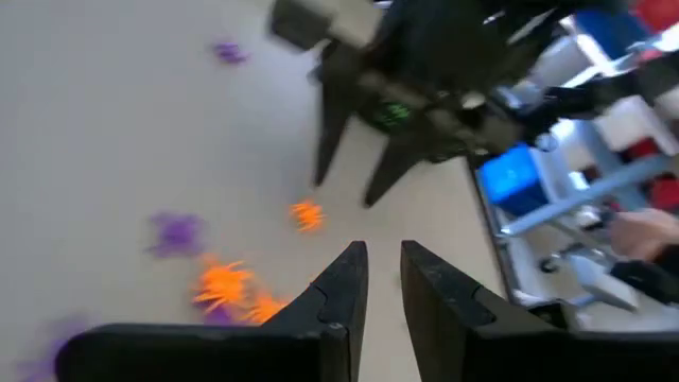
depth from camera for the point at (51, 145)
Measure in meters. 0.184 m.
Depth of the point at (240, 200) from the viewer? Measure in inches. 9.4 in.
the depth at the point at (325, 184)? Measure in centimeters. 29.7 cm.
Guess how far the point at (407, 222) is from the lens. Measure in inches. 13.4 in.
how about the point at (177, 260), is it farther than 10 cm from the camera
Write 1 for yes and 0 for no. 1
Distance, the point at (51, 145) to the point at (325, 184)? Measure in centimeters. 18.3 cm.
